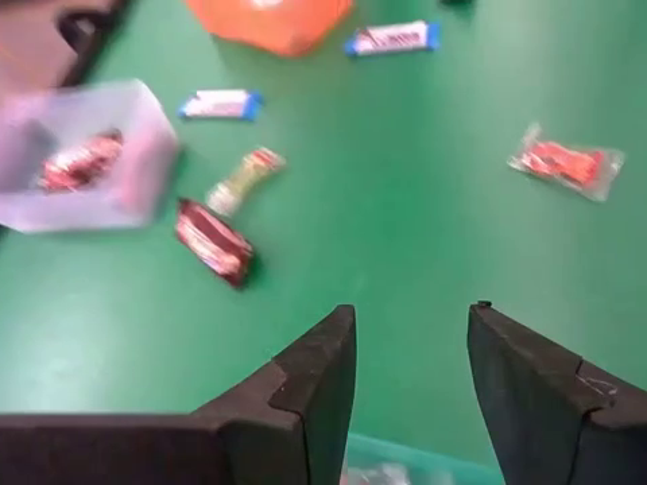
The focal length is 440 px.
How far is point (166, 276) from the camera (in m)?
0.369
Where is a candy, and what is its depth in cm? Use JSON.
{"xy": [415, 35], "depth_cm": 43.3}
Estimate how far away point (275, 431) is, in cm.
4.8
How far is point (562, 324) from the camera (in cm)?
27.7
